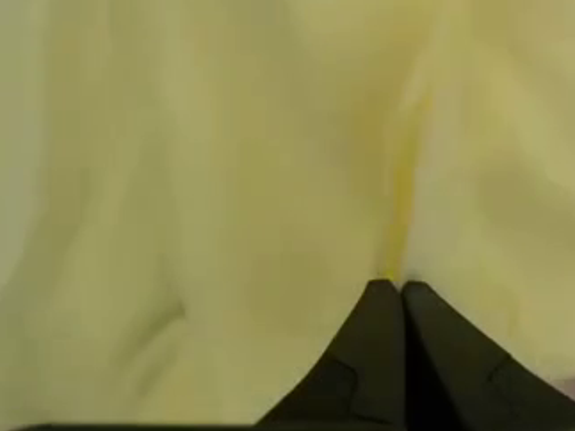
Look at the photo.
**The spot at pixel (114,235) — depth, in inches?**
6.6 in.

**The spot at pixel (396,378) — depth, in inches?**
2.7 in.

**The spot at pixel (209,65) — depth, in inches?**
6.4 in.

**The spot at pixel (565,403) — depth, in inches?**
2.4 in.

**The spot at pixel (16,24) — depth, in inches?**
6.5 in.

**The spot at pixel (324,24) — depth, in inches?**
6.2 in.

